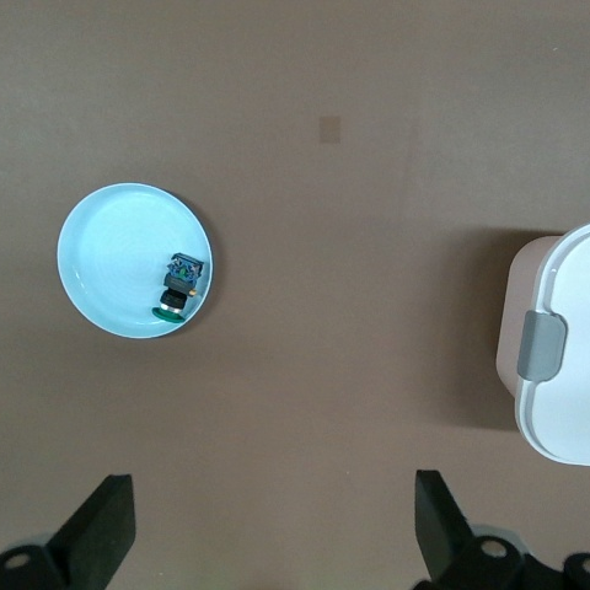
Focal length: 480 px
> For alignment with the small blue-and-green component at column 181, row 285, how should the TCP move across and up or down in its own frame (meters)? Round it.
0.14 meters to the left / 0.04 meters up
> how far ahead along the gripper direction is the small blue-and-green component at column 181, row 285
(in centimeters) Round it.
approx. 40 centimeters
